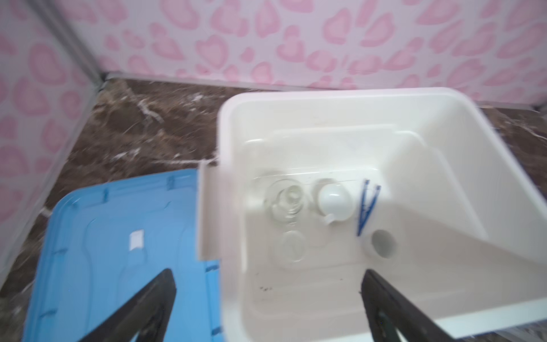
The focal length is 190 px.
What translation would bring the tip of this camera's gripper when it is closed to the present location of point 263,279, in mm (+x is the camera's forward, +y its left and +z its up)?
(206, 3, -108)

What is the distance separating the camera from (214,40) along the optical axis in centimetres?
41.5

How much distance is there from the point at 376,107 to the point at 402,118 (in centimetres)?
7.3

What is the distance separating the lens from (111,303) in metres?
0.27

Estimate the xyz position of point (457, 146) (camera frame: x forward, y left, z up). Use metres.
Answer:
(0.274, -0.274, 0.033)

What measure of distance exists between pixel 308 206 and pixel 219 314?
21.0 centimetres

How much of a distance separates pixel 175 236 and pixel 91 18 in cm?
43.9

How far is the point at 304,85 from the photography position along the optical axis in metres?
0.51

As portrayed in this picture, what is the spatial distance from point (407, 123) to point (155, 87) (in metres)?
0.52

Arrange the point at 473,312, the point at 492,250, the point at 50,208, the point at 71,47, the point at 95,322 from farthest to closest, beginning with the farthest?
the point at 71,47 → the point at 50,208 → the point at 95,322 → the point at 492,250 → the point at 473,312

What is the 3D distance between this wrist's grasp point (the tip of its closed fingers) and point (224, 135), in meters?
0.14

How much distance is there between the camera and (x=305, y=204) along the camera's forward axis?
1.161 ft

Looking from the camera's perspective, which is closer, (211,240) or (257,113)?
(211,240)

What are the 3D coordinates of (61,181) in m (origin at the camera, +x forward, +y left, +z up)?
(0.344, 0.369, -0.017)

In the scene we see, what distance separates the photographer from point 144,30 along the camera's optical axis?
0.40m

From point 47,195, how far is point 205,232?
35.3 cm

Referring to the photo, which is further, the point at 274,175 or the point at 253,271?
the point at 274,175

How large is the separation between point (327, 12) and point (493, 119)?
19.75 inches

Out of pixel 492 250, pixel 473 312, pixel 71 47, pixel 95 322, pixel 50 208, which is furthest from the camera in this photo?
pixel 71 47

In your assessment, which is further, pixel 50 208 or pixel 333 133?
pixel 50 208

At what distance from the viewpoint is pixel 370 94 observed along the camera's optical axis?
9.74 inches

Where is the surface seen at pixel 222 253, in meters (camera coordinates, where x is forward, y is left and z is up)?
(0.159, 0.037, -0.064)

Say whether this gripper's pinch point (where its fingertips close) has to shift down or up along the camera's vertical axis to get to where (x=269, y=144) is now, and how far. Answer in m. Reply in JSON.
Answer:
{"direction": "up", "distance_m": 0.087}

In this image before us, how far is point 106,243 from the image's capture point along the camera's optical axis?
0.994ft

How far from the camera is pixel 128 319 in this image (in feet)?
0.21

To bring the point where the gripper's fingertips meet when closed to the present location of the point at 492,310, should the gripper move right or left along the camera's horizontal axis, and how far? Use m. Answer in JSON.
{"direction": "right", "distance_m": 0.180}

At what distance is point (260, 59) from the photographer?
0.45 metres
